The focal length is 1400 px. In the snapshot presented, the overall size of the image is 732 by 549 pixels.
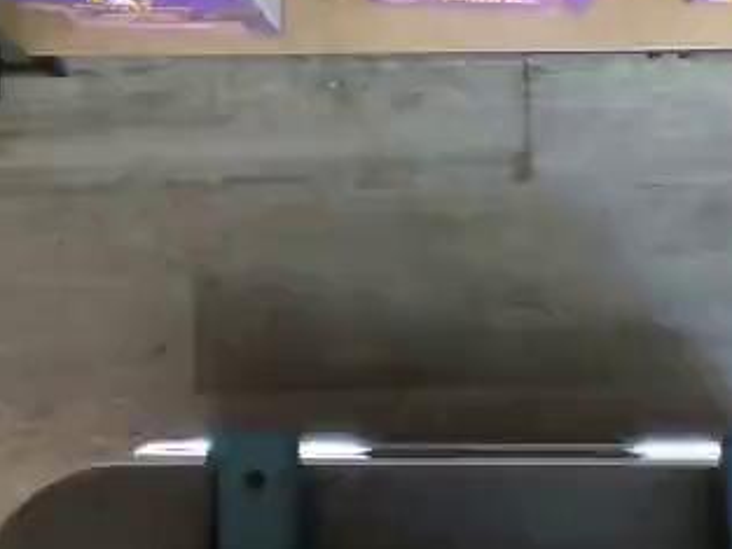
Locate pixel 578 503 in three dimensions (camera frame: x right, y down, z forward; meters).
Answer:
(0.101, 0.108, 0.664)

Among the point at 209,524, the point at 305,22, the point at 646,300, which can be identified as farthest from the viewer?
the point at 646,300

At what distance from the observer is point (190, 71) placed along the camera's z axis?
1013 millimetres

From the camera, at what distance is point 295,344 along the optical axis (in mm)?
1012

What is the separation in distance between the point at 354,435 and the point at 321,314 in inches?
3.55

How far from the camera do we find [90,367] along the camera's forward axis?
40.22 inches

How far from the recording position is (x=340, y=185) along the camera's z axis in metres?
1.01

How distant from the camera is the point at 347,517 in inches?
26.33

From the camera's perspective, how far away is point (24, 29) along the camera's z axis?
0.95 m

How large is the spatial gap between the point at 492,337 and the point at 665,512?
0.35 m

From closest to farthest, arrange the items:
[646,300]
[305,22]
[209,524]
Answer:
[209,524] → [305,22] → [646,300]

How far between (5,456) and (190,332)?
6.30 inches

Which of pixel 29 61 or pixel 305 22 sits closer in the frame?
pixel 305 22

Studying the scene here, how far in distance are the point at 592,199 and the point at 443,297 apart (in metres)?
0.13

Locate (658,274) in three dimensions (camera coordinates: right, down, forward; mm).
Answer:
(208, 0, 994)

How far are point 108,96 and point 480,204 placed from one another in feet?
0.91

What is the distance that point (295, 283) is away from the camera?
101.1 cm

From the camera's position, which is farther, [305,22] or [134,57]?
[134,57]

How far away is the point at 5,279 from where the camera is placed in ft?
3.36

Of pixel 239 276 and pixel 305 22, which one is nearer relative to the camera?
pixel 305 22

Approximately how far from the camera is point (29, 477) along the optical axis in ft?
3.37

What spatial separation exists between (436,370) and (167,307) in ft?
0.65

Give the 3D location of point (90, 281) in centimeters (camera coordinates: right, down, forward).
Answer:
(-19.8, 0.5, 102.0)
